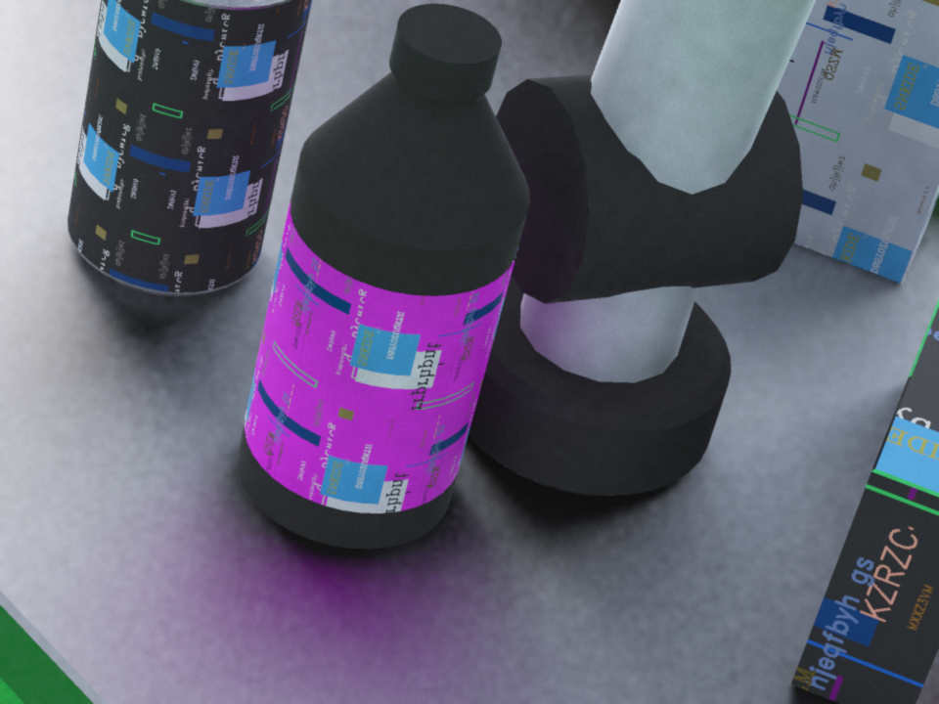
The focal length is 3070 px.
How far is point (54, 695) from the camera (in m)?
0.89
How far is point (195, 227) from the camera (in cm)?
99.7
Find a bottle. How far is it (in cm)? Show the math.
Position in the image: (386, 294)
Edges: (280, 247), (502, 303)
Span in the image = √((502 - 280)² + (303 - 247)²) = 229 px
Physical span ≈ 6.7 cm
Distance = focal length · physical span / span in the image = 3070 · 6.7 / 229 = 89.8 cm
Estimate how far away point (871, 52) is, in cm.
106.3
